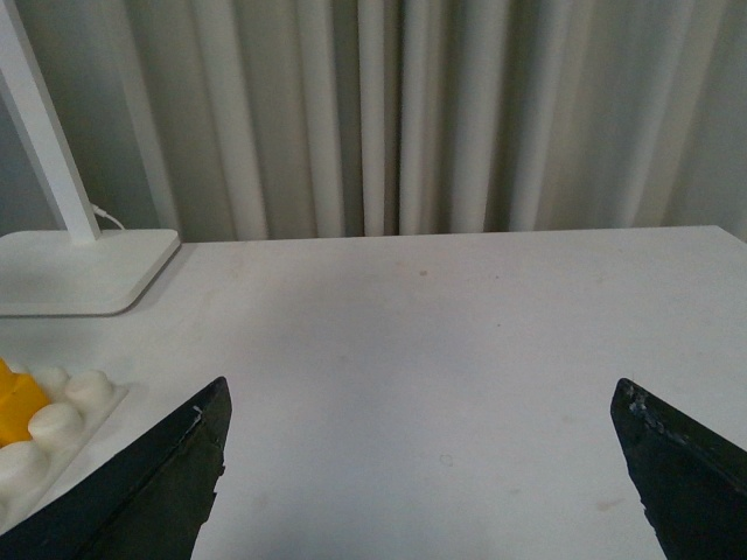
What planar move lines the claw up with the yellow block, no forward motion? Roughly is fine.
Answer:
Left: 24 centimetres; down: 14 centimetres
How far is the yellow block beyond where the jaws currently end, along the gripper axis? Roughly is fine.
Answer:
Around 14 centimetres
